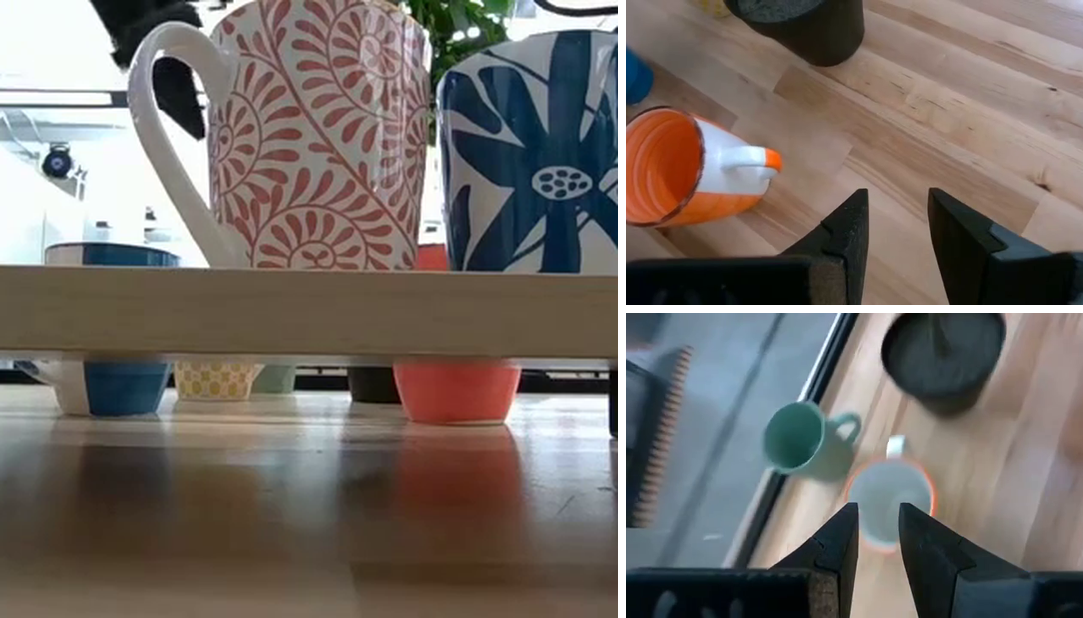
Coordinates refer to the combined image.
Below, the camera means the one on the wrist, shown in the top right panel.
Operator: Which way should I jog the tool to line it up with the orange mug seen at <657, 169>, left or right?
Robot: left
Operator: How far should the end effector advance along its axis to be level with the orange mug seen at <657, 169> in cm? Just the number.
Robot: 11.4
